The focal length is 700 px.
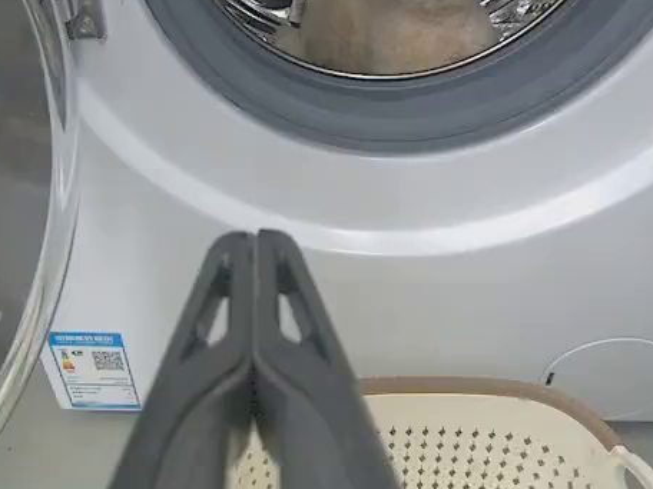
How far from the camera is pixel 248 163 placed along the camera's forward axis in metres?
0.49

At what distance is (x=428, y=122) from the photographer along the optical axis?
18.68 inches

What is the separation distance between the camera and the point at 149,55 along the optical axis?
439 mm

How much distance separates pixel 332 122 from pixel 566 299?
0.758 feet

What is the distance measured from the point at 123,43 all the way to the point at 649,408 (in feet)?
1.76

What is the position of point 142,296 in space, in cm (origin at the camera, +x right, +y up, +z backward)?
(-14.8, -4.3, -55.4)

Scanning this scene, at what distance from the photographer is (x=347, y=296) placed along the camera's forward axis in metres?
0.55

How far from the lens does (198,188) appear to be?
499 millimetres

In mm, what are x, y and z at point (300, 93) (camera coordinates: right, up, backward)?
(-19, 102, -474)

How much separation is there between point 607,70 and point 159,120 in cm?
29.3

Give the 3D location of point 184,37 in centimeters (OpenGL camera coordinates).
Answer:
(-9.0, 13.0, -43.1)

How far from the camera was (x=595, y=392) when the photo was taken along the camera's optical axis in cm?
63.1

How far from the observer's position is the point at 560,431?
0.53 metres

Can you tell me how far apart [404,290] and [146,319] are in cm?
21.1

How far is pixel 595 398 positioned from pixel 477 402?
152 millimetres

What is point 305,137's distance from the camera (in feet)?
1.58

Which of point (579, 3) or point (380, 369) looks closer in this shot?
point (579, 3)

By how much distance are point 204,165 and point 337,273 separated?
0.427 ft

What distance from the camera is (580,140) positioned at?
1.575 ft
